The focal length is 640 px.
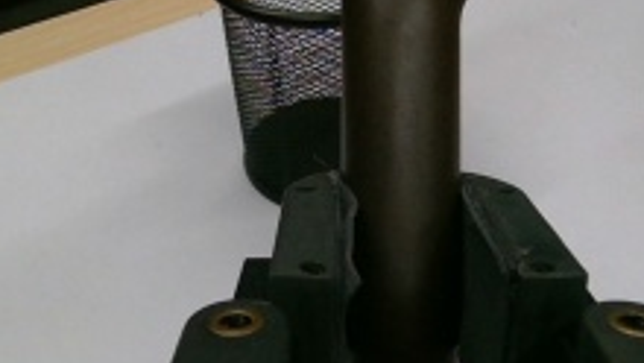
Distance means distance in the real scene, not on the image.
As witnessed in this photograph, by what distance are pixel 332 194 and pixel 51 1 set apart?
1920 millimetres

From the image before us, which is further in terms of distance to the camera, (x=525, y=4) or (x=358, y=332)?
(x=525, y=4)

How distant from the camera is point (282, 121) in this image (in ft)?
0.86

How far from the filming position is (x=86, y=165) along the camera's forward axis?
322mm

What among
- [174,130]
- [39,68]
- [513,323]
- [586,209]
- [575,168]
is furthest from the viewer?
[39,68]

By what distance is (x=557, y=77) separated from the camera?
36.1 cm

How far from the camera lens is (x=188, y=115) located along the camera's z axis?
0.35m

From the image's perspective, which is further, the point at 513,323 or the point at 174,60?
the point at 174,60

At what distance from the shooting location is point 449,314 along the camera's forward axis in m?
0.09

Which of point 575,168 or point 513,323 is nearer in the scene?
point 513,323

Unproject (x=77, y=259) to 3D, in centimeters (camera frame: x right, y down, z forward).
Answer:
(-10.4, 3.4, 27.6)

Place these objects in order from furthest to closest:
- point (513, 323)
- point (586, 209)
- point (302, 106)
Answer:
point (586, 209) → point (302, 106) → point (513, 323)

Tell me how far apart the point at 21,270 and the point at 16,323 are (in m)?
0.03

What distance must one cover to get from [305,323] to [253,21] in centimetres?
17.8

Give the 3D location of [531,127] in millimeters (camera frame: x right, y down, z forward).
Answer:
(109, -28, 328)

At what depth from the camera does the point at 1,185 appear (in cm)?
31.3

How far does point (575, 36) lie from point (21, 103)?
32.7 cm

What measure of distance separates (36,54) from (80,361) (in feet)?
0.87

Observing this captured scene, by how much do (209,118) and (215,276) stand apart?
110 mm

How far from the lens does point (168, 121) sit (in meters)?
0.35

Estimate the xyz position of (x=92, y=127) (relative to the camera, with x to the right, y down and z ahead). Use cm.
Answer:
(-12.1, -2.8, 34.5)

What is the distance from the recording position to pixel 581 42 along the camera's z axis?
388mm

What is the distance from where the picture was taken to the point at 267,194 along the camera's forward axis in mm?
297
